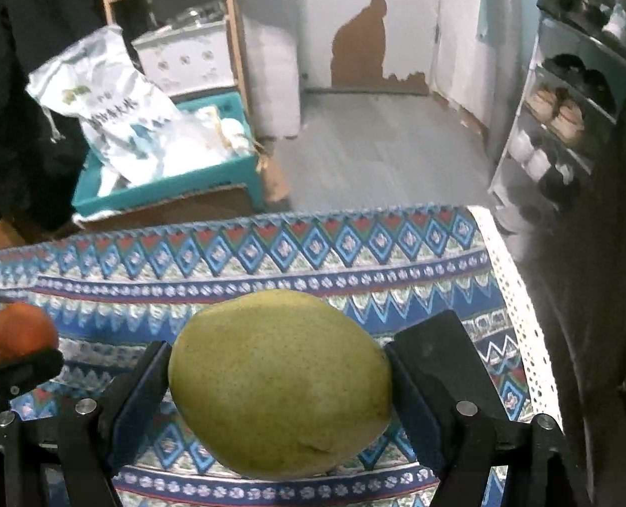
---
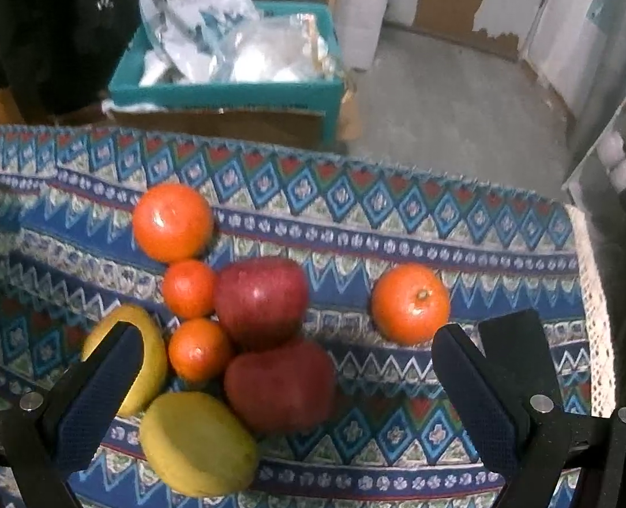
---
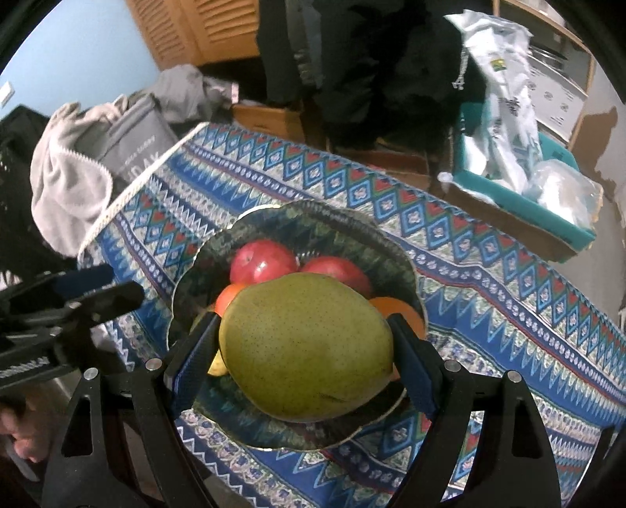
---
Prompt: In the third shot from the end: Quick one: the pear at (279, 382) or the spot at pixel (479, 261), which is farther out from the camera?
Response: The spot at pixel (479, 261)

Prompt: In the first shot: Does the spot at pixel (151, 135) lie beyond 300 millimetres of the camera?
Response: Yep

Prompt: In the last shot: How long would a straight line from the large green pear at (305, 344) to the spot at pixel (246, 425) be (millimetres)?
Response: 181 millimetres

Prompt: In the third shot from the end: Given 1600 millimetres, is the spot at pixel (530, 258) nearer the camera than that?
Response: Yep

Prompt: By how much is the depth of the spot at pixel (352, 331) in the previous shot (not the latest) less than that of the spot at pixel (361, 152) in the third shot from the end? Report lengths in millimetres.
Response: 826 millimetres

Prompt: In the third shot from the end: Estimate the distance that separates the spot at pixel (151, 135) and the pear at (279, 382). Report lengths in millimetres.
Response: 576 millimetres

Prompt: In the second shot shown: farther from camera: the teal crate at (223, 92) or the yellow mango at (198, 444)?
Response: The teal crate

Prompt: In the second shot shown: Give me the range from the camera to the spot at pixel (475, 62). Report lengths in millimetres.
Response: 1264 millimetres

